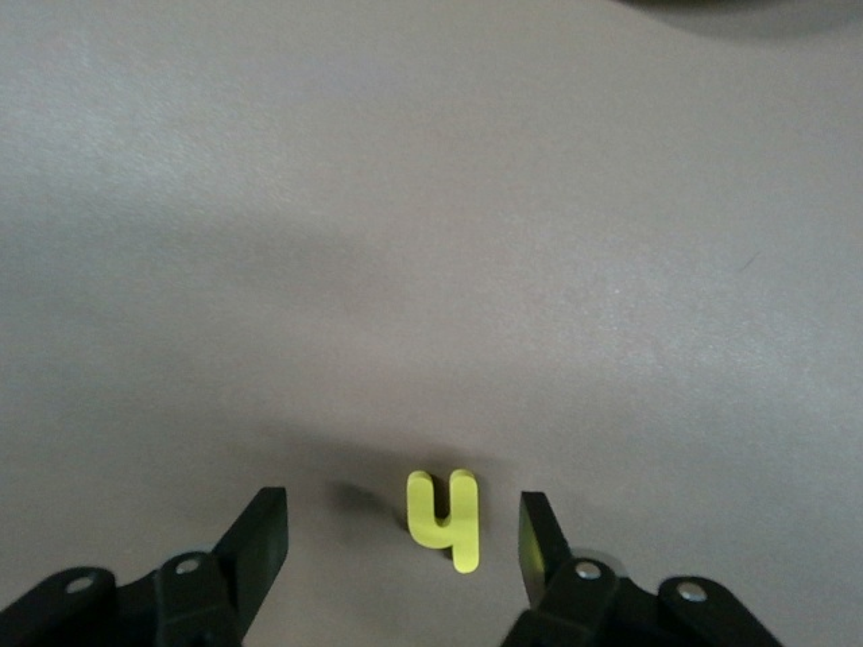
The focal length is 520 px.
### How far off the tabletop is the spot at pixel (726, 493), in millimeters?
~0 millimetres

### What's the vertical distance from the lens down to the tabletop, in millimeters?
~172 millimetres

